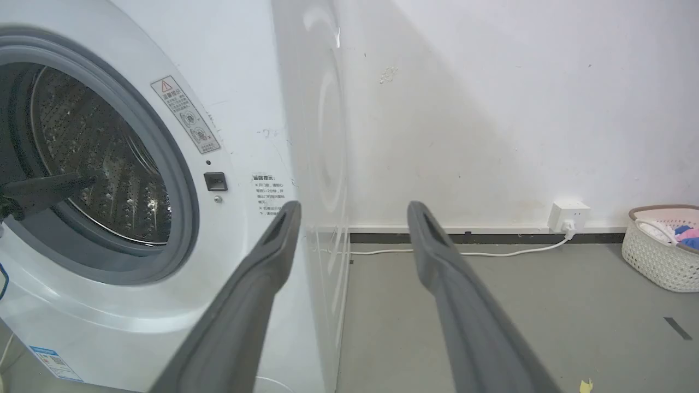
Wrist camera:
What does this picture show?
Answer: It shows a gripper's two grey fingers in front of a white washing machine, with a white wall, a grey floor and a small basket off to the right.
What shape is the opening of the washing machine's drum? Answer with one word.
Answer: Round
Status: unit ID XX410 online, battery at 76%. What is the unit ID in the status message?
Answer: The unit ID is XX410.
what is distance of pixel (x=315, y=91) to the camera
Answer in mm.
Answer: 344
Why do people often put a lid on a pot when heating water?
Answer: A lid keeps the heat in, so the water boils sooner.
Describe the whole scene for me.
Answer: A white front-loading washing machine stands on the left with its drum open to view, beside a plain white wall. A white cord runs along the grey floor to a socket low on the wall, and a pale woven basket with some colourful things in it sits at the right edge. Two grey gripper fingers reach in from the bottom of the picture.
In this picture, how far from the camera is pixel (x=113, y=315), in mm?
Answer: 420
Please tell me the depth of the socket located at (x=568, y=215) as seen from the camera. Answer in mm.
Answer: 802
